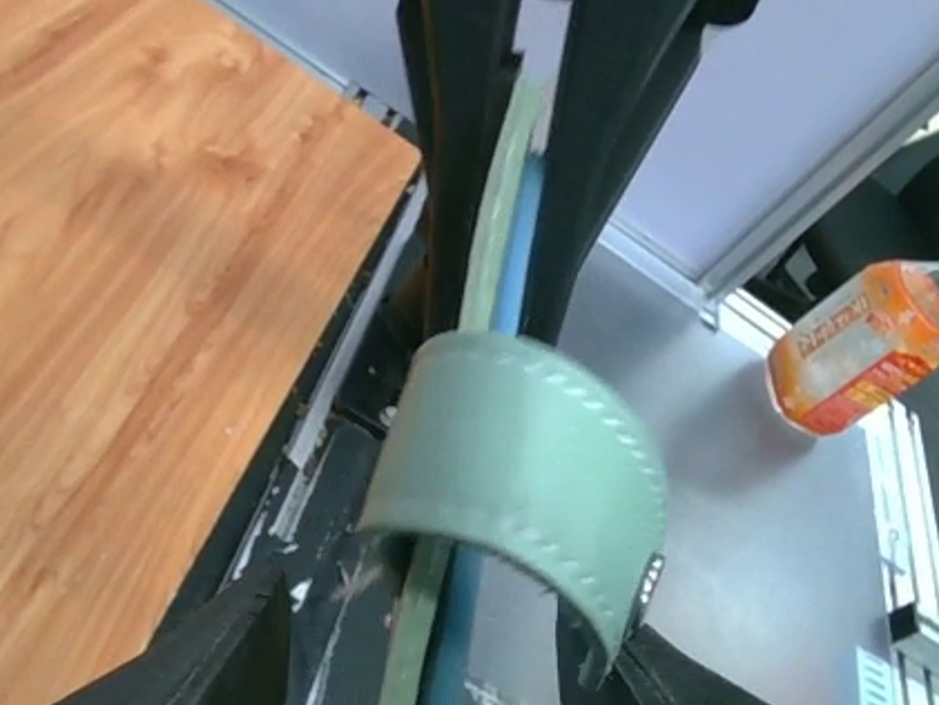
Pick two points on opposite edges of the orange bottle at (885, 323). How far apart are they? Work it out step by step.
Real size ≈ 10.6 cm
Edge pixels: (850, 276), (925, 378)
Size in the image = sqrt((925 - 850)^2 + (378 - 276)^2) = 127 px
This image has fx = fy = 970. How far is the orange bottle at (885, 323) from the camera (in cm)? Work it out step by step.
Distance = focal length * real size / size in the image = 970 * 10.6 / 127 = 81.0 cm
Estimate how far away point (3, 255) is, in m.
0.535
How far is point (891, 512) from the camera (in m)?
0.887
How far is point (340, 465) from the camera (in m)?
0.584
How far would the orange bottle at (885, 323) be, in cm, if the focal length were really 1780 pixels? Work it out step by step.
Distance = focal length * real size / size in the image = 1780 * 10.6 / 127 = 148.6 cm
